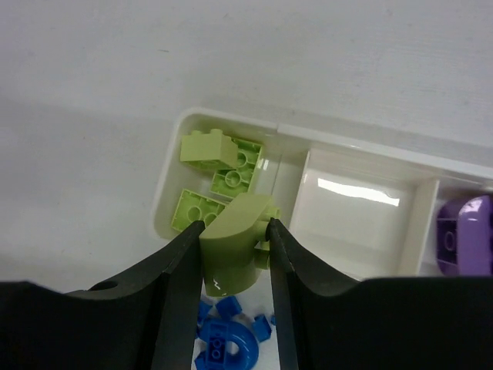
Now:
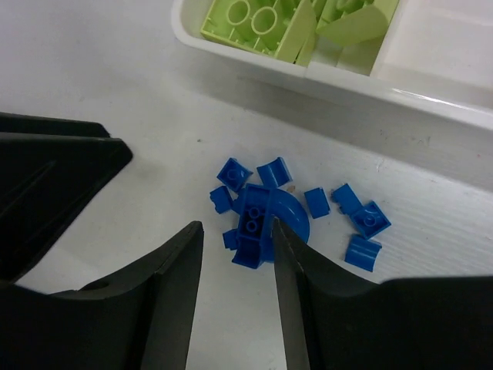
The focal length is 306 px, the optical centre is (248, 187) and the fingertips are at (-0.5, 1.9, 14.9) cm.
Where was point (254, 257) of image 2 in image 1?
out of view
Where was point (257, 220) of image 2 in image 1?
[219, 349]
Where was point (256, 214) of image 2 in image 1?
[218, 344]
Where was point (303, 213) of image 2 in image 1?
[252, 336]
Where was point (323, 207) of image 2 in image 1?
[265, 332]
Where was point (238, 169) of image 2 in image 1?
[201, 304]
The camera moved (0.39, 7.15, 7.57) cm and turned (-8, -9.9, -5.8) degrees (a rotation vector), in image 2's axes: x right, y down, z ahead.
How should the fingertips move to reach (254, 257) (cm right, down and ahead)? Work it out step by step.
Same point in image 1: out of view, so can't triangulate
Depth ≈ 17.7 cm
Right of the camera = (x - centre x) × depth / focal length = (254 - 248) × 17.7 / 306 = 0.3 cm
Down from the camera = (y - centre y) × depth / focal length = (257 - 187) × 17.7 / 306 = 4.0 cm
From the fingertips = (right, down, depth) - fingertips = (0.3, 4.0, 17.7) - (-0.5, 1.9, 14.9) = (0.8, 2.1, 2.8) cm
Is that point where the fingertips would close? no
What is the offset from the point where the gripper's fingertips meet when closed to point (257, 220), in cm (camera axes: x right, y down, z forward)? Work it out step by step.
Same point in image 1: (219, 349)
Lens distortion: small
Without the rotation = (219, 349) rotated by (8, 9.9, 5.8) degrees = (259, 296)
Shift in y = 296 - 220 = 76 px
Pixels from centre = 296 - 187 = 109 px
Depth = (focal length × move down - pixels from centre × move ahead) / shift = (306 × 7.15 - 109 × 7.57) / 76 = (2187.9 - 825.13) / 76 = 1362.77 / 76 = 17.9 cm
Right of the camera = (x - centre x) × depth / focal length = (257 - 248) × 17.9 / 306 = 0.5 cm
Down from the camera = (y - centre y) × depth / focal length = (220 - 187) × 17.9 / 306 = 1.9 cm
From the fingertips = (right, down, depth) - fingertips = (0.5, 1.9, 17.9) - (-0.5, 1.9, 14.9) = (1.0, 0.0, 3.0) cm
Is that point where the fingertips would close? no
